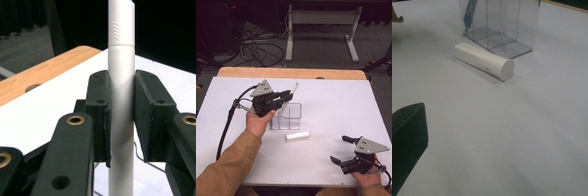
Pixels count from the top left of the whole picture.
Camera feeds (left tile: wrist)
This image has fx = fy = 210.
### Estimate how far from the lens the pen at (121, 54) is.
9.3 centimeters.

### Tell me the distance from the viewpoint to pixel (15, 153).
It's 6.4 centimeters away.

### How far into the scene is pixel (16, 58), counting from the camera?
It's roughly 188.2 centimeters from the lens.

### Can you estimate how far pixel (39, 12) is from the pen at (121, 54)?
roughly 270.7 centimeters

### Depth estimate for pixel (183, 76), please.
The camera is 46.1 centimeters from pixel (183, 76).

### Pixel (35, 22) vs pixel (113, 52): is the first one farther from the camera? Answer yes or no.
Yes

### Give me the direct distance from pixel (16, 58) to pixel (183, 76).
Looks like 171.6 centimeters.

